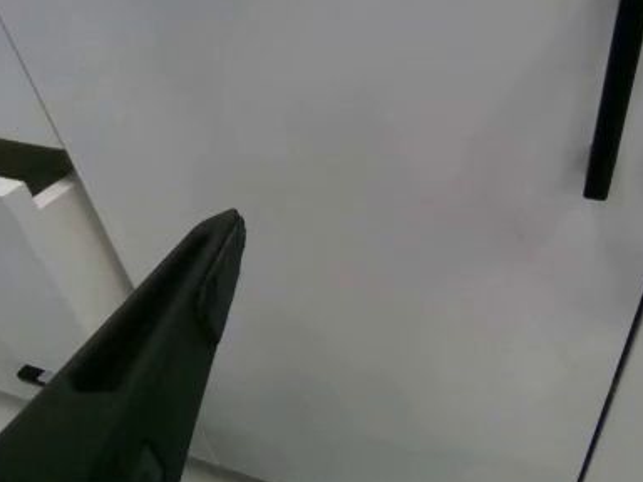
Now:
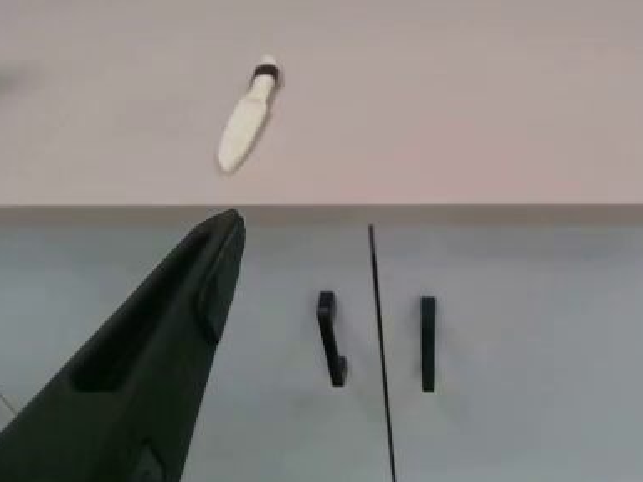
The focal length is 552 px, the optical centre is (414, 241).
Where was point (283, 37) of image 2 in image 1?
out of view
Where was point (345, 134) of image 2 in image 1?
out of view
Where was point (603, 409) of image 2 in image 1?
out of view
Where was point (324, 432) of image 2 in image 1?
[508, 332]
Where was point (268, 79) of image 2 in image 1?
out of view
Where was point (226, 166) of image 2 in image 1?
out of view
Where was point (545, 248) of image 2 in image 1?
out of view
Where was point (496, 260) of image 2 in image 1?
out of view
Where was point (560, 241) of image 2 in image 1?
out of view
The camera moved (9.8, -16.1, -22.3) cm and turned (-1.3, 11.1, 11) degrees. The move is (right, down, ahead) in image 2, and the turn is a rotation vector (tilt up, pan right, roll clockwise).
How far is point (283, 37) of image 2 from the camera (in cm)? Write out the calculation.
Match in image 1: out of view, so can't triangulate
Estimated depth ≈ 56.3 cm
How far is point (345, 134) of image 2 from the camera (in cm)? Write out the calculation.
Match in image 1: out of view, so can't triangulate
Estimated depth ≈ 42.2 cm
